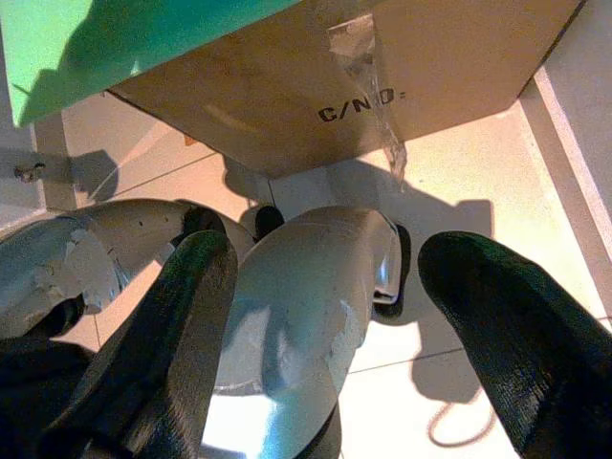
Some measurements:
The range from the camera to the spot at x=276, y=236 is 0.241m.
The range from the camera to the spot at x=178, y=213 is 0.465m.
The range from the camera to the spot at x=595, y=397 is 0.055m.
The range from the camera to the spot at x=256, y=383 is 0.153m.
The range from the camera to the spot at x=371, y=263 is 0.263m.
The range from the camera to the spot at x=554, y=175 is 0.626m.
